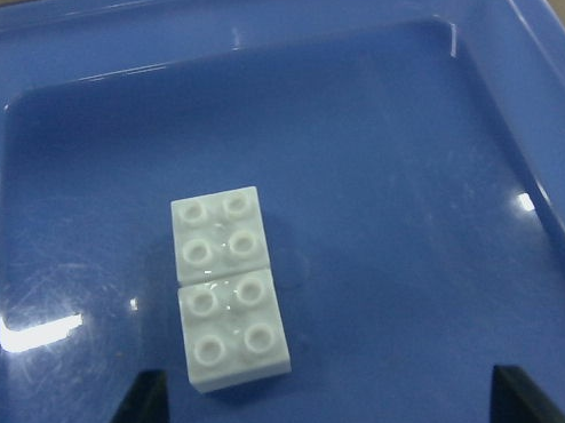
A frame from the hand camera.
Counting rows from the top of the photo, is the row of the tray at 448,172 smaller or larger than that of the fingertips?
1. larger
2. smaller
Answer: 2.
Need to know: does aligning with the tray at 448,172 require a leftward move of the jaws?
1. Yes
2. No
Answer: 2.
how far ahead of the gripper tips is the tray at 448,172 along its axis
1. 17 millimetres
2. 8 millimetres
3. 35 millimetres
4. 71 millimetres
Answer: 4.
